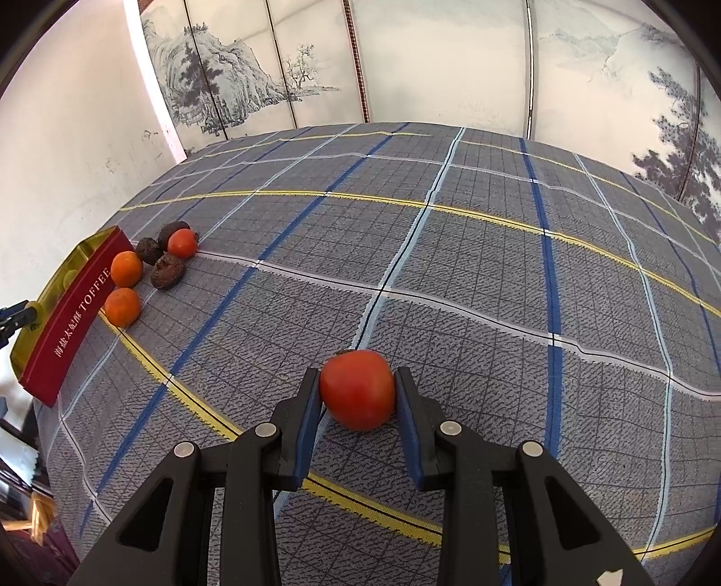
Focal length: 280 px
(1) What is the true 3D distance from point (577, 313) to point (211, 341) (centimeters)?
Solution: 23.3cm.
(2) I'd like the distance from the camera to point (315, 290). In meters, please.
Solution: 0.176m.
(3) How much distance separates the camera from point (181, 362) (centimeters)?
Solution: 15.3cm.
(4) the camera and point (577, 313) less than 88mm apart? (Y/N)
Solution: N.
